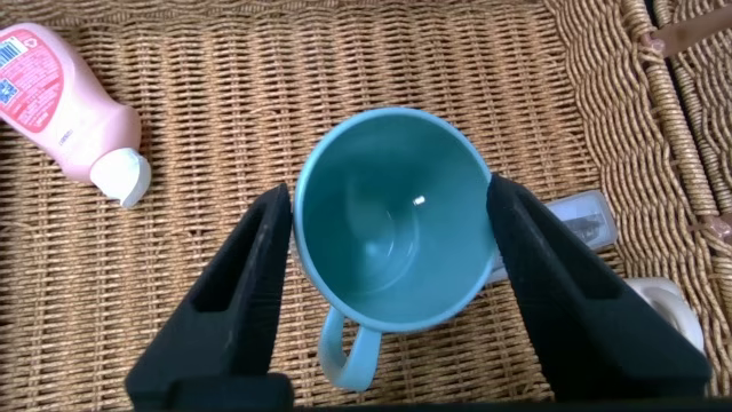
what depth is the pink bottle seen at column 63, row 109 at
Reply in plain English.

About 20.1 cm from the camera.

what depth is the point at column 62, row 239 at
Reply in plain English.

About 21.7 cm from the camera.

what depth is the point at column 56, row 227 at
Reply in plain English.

About 21.8 cm from the camera.

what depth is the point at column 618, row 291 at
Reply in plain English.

About 7.8 cm from the camera.

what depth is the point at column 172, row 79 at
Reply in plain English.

About 24.3 cm from the camera.

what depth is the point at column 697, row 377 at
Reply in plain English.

About 6.1 cm from the camera.

